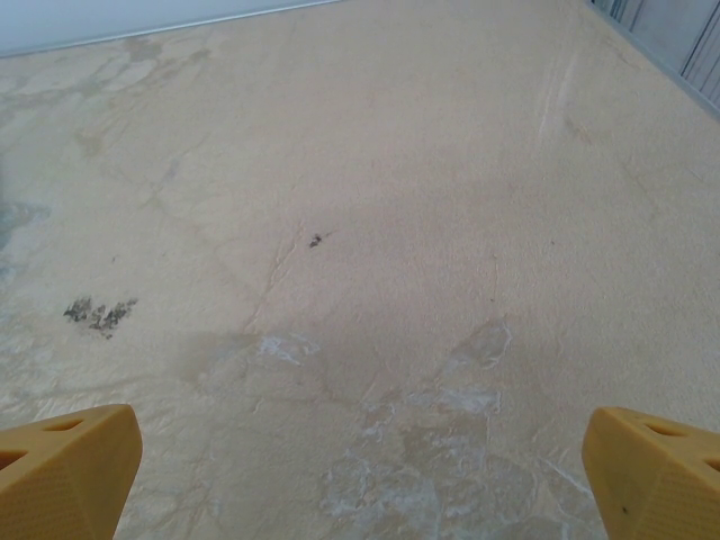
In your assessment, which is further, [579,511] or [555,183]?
[555,183]

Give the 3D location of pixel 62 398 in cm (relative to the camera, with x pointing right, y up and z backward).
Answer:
(-11.4, -5.1, -17.0)

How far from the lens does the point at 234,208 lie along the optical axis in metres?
0.225

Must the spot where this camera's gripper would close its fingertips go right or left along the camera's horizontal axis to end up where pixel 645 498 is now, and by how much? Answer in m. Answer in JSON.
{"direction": "right", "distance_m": 0.049}

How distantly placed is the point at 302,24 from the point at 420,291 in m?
0.262

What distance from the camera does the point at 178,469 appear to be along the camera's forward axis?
5.94 inches

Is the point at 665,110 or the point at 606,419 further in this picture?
the point at 665,110

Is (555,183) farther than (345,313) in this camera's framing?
Yes

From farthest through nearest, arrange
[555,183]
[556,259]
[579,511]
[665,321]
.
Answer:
[555,183]
[556,259]
[665,321]
[579,511]

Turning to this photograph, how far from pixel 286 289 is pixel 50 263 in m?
0.121

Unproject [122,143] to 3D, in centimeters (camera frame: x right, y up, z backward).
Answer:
(-14.3, 7.5, -26.8)

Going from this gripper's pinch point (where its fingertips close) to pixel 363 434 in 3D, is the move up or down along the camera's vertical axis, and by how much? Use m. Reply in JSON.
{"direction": "down", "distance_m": 0.024}

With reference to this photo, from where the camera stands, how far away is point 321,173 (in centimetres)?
23.6

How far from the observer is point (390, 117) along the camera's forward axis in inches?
10.26

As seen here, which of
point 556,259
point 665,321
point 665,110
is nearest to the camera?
point 665,321

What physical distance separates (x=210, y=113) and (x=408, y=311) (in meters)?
0.189

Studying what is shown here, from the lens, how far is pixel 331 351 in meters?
0.173

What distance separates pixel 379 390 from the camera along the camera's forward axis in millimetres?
162

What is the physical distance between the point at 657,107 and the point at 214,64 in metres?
0.286

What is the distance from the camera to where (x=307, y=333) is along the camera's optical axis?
17.9 centimetres

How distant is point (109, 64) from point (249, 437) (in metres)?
0.311

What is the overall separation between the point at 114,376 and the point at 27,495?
0.119m

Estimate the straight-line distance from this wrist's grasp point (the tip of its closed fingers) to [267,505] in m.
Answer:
0.071

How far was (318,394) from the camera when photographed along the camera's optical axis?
16.3 cm

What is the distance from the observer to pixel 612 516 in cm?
8.5

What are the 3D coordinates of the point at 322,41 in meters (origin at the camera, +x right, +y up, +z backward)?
(-0.026, 0.166, -0.323)

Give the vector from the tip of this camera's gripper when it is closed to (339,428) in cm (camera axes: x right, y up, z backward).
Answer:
(-0.7, -2.2, -6.1)
